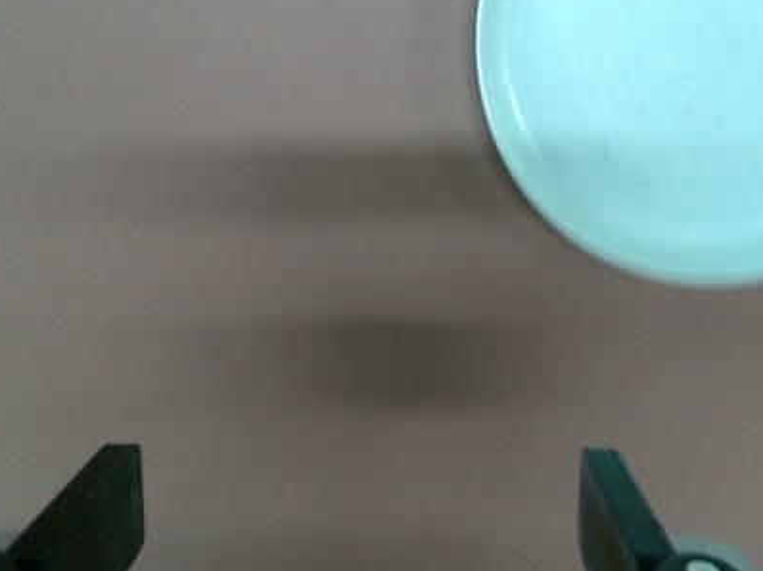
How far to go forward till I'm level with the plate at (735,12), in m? 0.123 m
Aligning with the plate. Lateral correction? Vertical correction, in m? 0.131 m right; 0.116 m up
